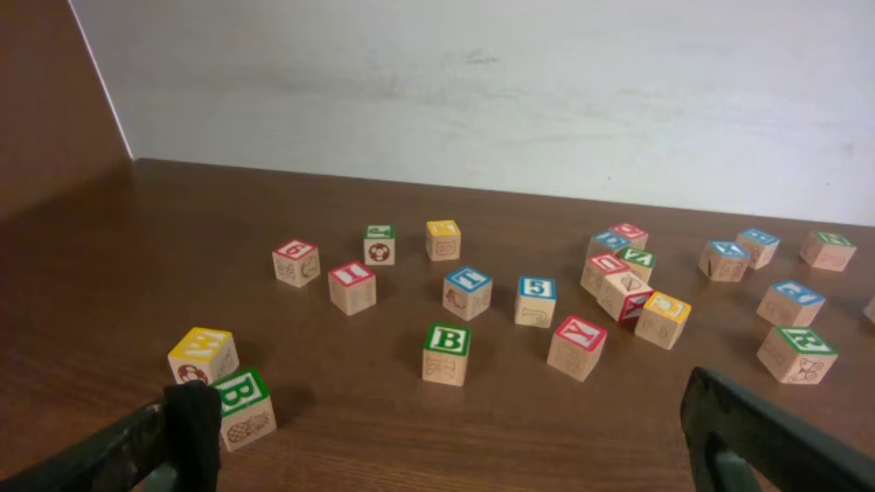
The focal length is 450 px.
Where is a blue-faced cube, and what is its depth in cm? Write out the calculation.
Pixel: (466, 282)
Opposite edges: (445, 282), (489, 304)
Size in pixels = √((489 - 445)² + (304 - 282)²) = 49 px
Physical size ≈ 4.4 cm
Depth = focal length · physical size / size in pixels = 450 · 4.4 / 49 = 40.4 cm
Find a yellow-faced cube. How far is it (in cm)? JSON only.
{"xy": [201, 357], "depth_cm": 28.7}
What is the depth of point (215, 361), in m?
0.293
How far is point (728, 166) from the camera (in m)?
0.561
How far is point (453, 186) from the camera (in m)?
0.627
